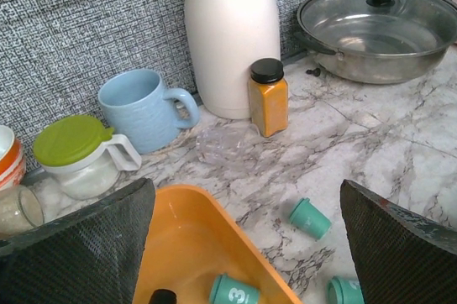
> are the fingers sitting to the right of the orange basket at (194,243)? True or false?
True.
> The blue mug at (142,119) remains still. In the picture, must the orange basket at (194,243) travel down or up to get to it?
up
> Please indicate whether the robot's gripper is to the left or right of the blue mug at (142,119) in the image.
right
